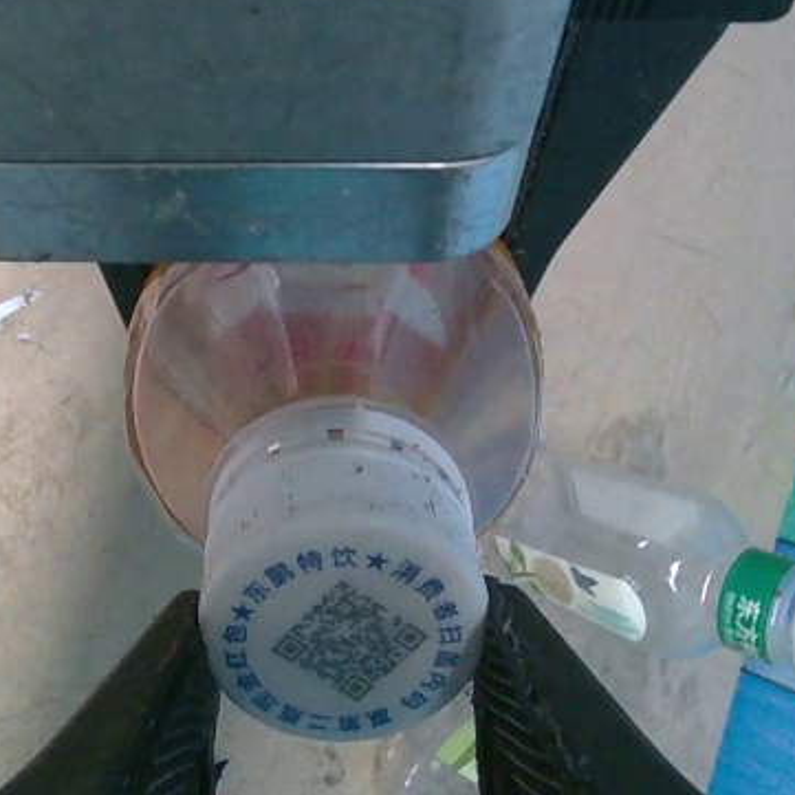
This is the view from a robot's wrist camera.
The cap at pixel (342, 624) is at a depth of 3.4 in.
For the arm to point straight at the cap at pixel (342, 624), its up/down shift in the gripper's own frame is 0.3 in up.
